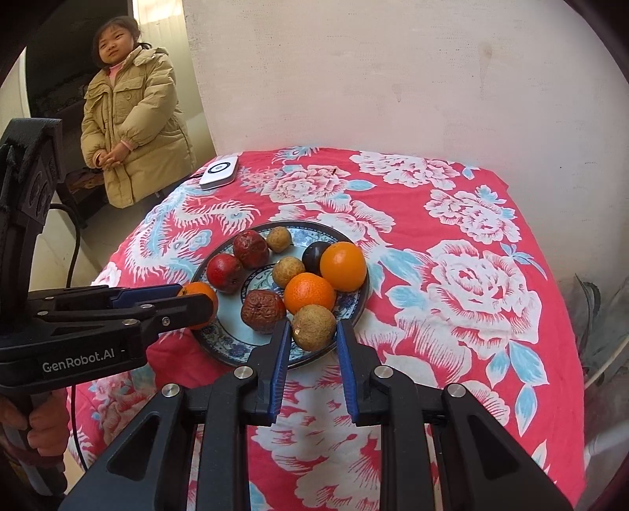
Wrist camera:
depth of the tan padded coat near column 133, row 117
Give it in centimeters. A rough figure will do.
46
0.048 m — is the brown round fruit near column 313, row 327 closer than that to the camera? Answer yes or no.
No.
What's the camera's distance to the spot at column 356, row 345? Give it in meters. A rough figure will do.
0.10
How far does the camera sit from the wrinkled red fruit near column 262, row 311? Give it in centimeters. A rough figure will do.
15
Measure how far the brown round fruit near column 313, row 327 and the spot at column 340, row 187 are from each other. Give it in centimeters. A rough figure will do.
23
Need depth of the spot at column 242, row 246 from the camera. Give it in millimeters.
193
